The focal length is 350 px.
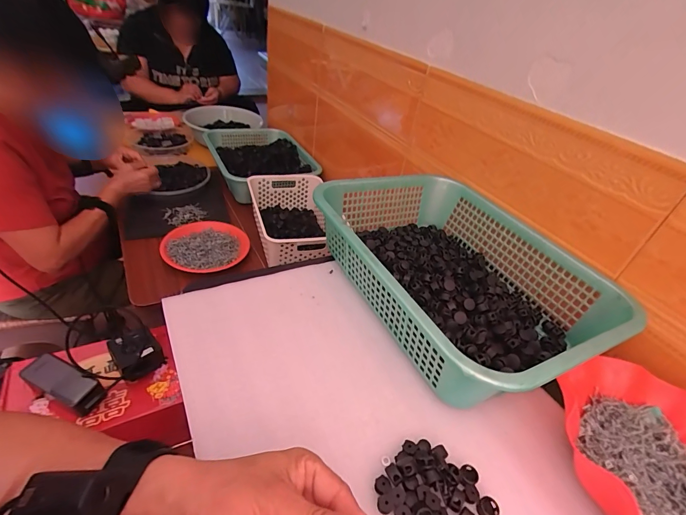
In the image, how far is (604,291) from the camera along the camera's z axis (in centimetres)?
46.2

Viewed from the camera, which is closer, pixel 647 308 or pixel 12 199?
pixel 647 308

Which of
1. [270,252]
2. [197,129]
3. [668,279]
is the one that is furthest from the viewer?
[197,129]

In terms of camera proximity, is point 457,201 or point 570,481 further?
point 457,201

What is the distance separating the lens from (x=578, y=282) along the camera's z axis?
48.6cm

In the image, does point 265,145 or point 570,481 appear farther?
point 265,145

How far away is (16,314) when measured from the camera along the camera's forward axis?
2.936ft

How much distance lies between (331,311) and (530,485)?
28.1cm

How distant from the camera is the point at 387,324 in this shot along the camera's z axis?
0.450 m

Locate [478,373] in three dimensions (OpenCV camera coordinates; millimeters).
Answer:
(116, 99, 303)

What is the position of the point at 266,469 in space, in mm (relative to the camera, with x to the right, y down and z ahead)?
(-54, 150, 251)

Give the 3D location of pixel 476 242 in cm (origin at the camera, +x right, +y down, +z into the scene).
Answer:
(23.3, -2.7, 61.9)

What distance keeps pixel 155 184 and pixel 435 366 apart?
881mm

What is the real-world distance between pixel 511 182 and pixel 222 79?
196.4 centimetres

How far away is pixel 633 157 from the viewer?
42.6 cm

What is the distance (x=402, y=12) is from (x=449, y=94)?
56.1cm

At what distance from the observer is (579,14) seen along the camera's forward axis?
604 millimetres

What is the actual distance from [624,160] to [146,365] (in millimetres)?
831

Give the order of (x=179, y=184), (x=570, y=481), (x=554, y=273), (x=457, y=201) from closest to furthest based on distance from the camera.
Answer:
(x=570, y=481), (x=554, y=273), (x=457, y=201), (x=179, y=184)

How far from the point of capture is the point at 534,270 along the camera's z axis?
536mm

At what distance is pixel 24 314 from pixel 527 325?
1142mm

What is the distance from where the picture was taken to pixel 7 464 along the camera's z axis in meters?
0.267

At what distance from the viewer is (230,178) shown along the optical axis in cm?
103.1
